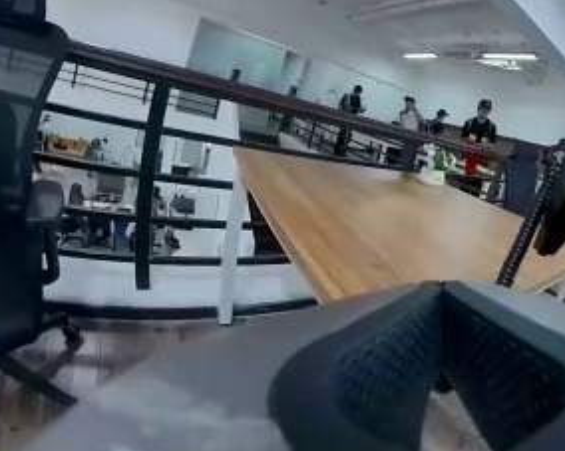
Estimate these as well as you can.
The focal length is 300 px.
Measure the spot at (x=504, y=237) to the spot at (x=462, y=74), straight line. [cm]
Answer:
Around 666.7 centimetres.
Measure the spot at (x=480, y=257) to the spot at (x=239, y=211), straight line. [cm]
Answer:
Around 92.5 centimetres.
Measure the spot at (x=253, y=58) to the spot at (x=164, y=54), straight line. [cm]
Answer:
Around 201.2 centimetres.
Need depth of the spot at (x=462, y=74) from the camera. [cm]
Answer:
541.6 centimetres from the camera.
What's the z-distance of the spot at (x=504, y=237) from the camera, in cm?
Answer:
About 76.4 centimetres.
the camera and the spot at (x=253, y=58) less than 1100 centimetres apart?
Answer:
Yes
